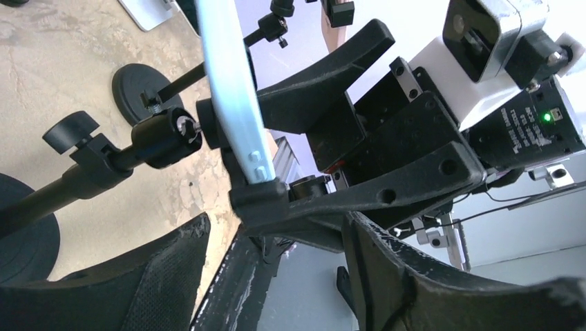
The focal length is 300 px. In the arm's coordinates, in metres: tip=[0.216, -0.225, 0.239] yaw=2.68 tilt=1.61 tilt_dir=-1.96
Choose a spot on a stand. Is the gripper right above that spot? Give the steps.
Stand: at (29, 248)
Spot straight below the gripper: (280, 218)
Gap right in the image ~ -0.026 m
Gap up in the image ~ 0.035 m, ignoring height (the point only appears below the landing spot because of the viewpoint)
Image right, in the arm's axes = (cos(yaw), sin(yaw)) = (cos(2.68), sin(2.68)) = (-0.895, 0.445)
Image up, in the arm's axes = (-sin(yaw), cos(yaw)) = (-0.445, -0.895)
Move = gap right * image right + gap up * image up = -0.026 * (-0.895, 0.445) + 0.035 * (-0.445, -0.895) = (0.008, -0.043) m
New position = tip + move = (0.216, -0.225) + (0.008, -0.043) = (0.224, -0.268) m
Length of the move = sqrt(0.008**2 + (-0.043)**2) = 0.044 m
Lined up (within 0.02 m)? 0.044 >= 0.02, so no
